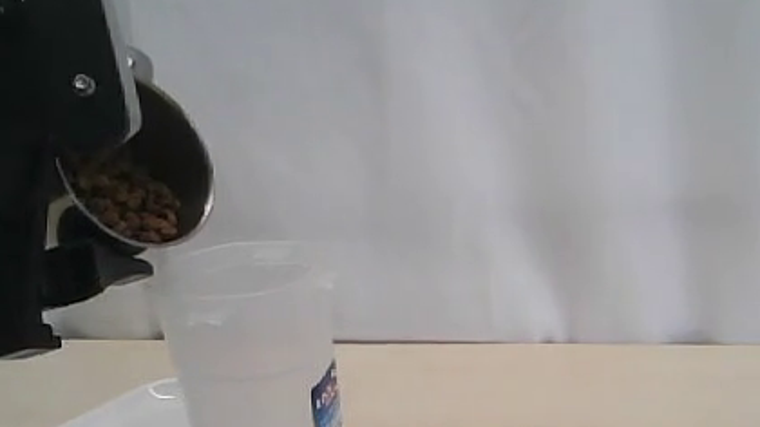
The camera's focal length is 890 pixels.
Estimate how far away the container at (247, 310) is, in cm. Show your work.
Actual size ≈ 6.9 cm
Edge pixels: (191, 426), (341, 413)
Size in the image = √((341 − 191)² + (426 − 413)²) = 151 px
Depth = focal length × actual size / size in the image = 890 × 6.9 / 151 = 40.7 cm
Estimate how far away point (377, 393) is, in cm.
65.6
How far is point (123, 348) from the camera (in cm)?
76.9
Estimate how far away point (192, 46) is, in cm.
67.3
